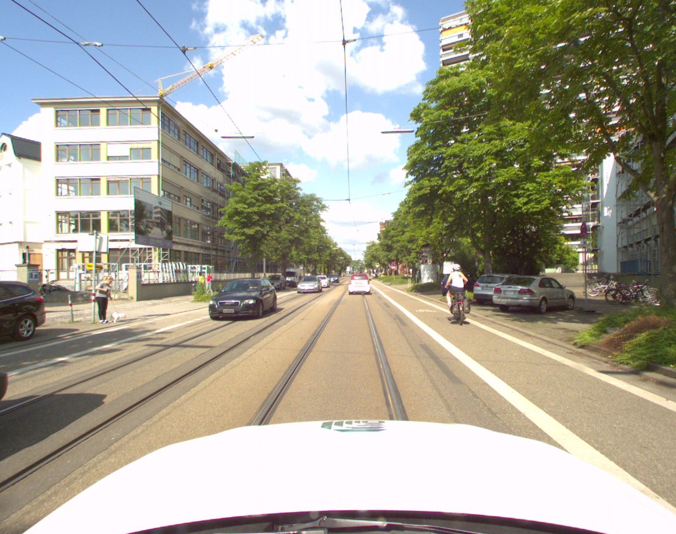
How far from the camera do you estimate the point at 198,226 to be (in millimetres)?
55592

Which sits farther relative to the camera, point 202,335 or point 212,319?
point 212,319

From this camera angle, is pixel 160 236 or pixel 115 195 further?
pixel 115 195

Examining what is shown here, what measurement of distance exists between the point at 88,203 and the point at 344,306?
39.1 metres

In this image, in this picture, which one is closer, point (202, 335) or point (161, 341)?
point (161, 341)

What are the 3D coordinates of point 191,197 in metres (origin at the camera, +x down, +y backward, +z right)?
(-9.26, -53.16, -19.65)

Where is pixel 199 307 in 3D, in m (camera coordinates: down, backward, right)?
(2.10, -20.34, -7.14)

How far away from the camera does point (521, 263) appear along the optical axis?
1092 inches

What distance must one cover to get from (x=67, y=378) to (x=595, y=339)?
9.30 m

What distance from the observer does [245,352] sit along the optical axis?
7697mm

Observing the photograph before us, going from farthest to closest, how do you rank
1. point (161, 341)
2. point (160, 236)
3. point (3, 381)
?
point (160, 236), point (161, 341), point (3, 381)

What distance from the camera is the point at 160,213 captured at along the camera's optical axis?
27.4m

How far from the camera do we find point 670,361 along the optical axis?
19.1 feet

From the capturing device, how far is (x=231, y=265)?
63327 millimetres

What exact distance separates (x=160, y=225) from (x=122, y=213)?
22063 millimetres

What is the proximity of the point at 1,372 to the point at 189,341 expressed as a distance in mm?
5632

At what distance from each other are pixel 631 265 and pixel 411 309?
15.5 meters

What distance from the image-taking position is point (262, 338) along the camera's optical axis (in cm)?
936

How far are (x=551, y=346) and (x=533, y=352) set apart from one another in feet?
3.57

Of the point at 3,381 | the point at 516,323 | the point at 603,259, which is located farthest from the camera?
the point at 603,259

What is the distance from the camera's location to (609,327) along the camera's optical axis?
26.2ft

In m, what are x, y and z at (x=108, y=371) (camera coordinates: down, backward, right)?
(1.68, -6.42, -3.73)

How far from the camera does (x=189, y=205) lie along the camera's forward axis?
53.0 meters
